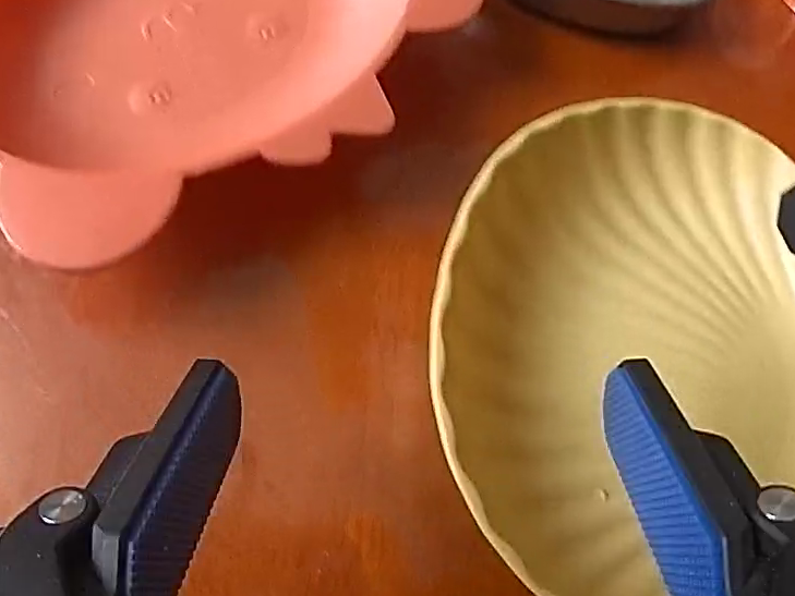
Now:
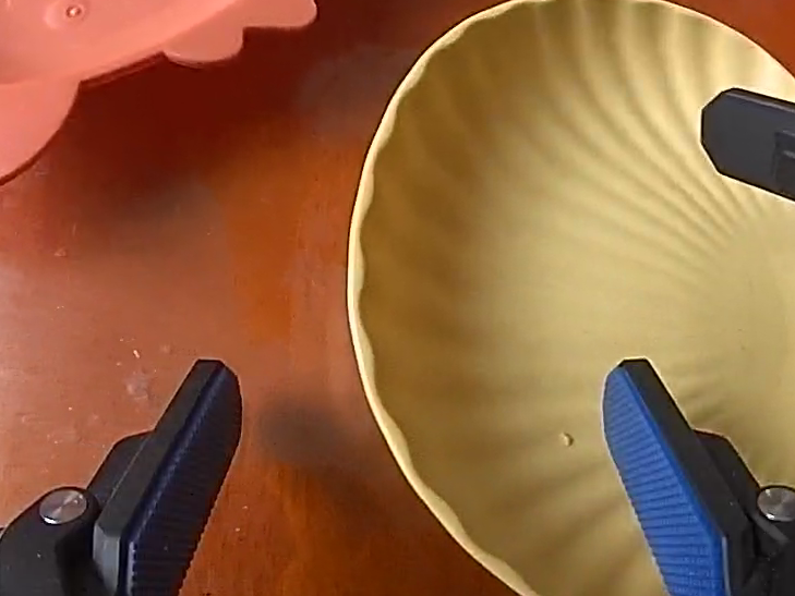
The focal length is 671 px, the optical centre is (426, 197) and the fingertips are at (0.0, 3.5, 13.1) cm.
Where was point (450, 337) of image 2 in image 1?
[509, 410]
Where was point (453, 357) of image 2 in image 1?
[512, 427]
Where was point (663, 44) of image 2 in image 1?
[692, 146]
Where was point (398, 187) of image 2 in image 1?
[468, 281]
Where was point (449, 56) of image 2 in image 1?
[510, 162]
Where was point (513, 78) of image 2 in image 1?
[561, 179]
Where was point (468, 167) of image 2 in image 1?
[521, 257]
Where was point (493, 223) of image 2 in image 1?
[543, 309]
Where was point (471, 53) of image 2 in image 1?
[527, 158]
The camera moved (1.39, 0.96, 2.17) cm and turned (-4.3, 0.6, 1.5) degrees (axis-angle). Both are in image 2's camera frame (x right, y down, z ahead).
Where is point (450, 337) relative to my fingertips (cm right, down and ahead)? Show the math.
Match in image 1: (509, 410)
Lens distortion: small
Corrected for the turn = (509, 410) rotated by (4.3, -0.6, -1.5) degrees = (505, 353)
Parallax in x = 505 - 450 = 55 px
Pixels from centre = 505 - 426 = 79 px
Depth = (focal length × move right - pixels from centre × move ahead) / parallax = (671 × 1.39 - 79 × 2.17) / 55 = (932.69 - 171.43) / 55 = 761.26 / 55 = 13.8 cm
Right of the camera = (x - centre x) × depth / focal length = (450 - 426) × 13.8 / 671 = 0.5 cm
Down from the camera = (y - centre y) × depth / focal length = (337 - 197) × 13.8 / 671 = 2.9 cm
From the fingertips = (right, down, depth) - fingertips = (0.5, 2.9, 13.8) - (0.0, 3.5, 13.1) = (0.5, -0.6, 0.7) cm
Between the fingers? maybe
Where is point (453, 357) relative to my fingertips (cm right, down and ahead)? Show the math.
Match in image 1: (512, 427)
Lens distortion: small
Corrected for the turn = (512, 427) rotated by (4.3, -0.6, -1.5) degrees = (508, 370)
Parallax in x = 508 - 453 = 55 px
Pixels from centre = 508 - 426 = 82 px
Depth = (focal length × move right - pixels from centre × move ahead) / parallax = (671 × 1.39 - 82 × 2.17) / 55 = (932.69 - 177.94) / 55 = 754.75 / 55 = 13.7 cm
Right of the camera = (x - centre x) × depth / focal length = (453 - 426) × 13.7 / 671 = 0.6 cm
Down from the camera = (y - centre y) × depth / focal length = (357 - 197) × 13.7 / 671 = 3.3 cm
From the fingertips = (right, down, depth) - fingertips = (0.6, 3.3, 13.7) - (0.0, 3.5, 13.1) = (0.6, -0.2, 0.6) cm
Between the fingers? maybe
